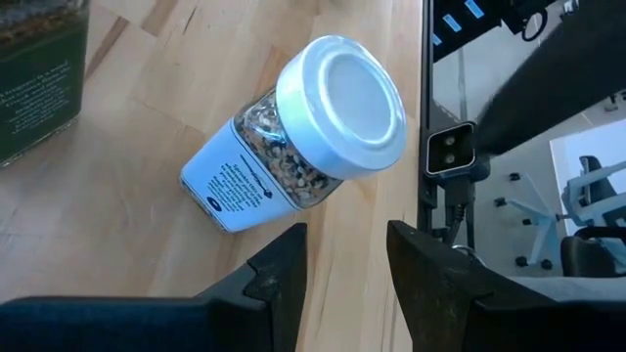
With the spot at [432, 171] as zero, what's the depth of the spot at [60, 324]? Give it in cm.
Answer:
-24.3 centimetres.
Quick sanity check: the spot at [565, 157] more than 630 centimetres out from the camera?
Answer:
No.
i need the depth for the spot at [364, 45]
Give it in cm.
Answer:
29.5 centimetres.
